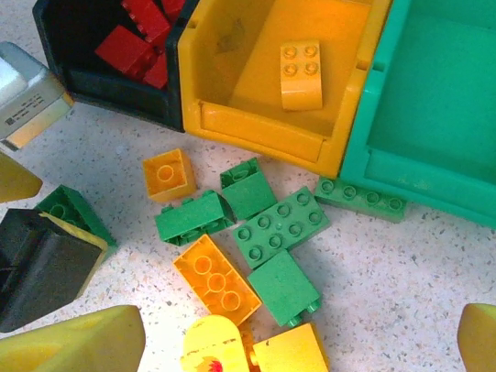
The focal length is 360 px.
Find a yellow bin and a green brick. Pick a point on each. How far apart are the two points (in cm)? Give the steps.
Yellow bin: pixel (253, 8), depth ≈ 29.0 cm
Green brick: pixel (281, 285), depth ≈ 22.9 cm
Gap in the image plane ≈ 21.0 cm
Depth gap = 29.0 - 22.9 = 6.1 cm
Straight-line distance = √(gap in the image plane² + depth gap²) = √(21.0² + 6.1²) = 21.9 cm
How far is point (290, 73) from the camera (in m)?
0.277
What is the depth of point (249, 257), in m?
0.244
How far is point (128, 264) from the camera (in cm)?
27.7
